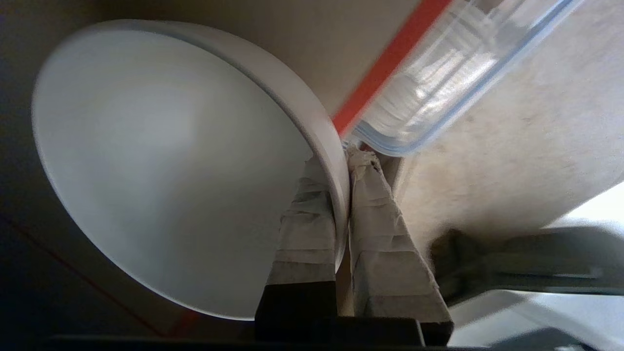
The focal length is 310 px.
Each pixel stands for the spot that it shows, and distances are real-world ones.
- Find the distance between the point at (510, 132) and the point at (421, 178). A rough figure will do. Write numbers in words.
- Seven inches
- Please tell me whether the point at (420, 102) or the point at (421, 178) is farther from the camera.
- The point at (421, 178)
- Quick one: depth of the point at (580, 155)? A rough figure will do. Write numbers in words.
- Twenty-one inches
